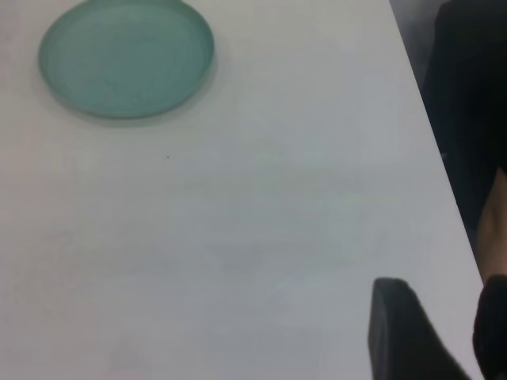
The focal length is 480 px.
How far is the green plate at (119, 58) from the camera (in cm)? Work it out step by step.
True span ≈ 20.2 cm
Opposite edges: (39, 58), (211, 58)
Span in pixels = 211 - 39 = 172 px
Depth = focal length · true span / span in pixels = 480 · 20.2 / 172 = 56.4 cm
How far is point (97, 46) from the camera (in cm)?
59.0
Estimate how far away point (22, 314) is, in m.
0.427
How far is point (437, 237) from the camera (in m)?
0.481
